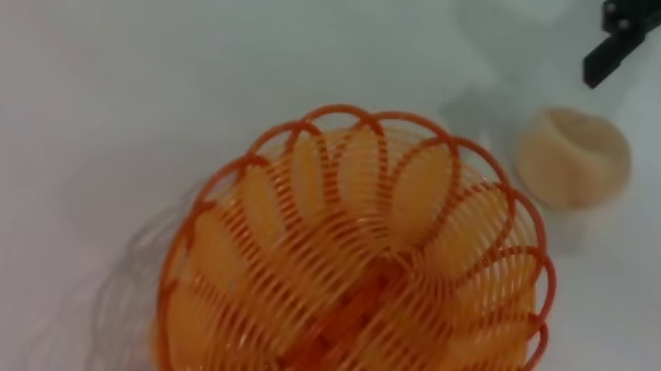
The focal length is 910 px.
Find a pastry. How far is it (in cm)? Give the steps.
Location: (573, 157)
Opposite edges: (515, 146), (628, 179)
Size in the image = sqrt((628 - 515)^2 + (179 - 146)^2) = 118 px
Real size ≈ 5.8 cm
Depth = focal length * real size / size in the image = 910 * 5.8 / 118 = 44.7 cm
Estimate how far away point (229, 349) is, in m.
0.32
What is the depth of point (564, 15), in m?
0.60
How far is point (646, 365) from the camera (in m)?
0.43
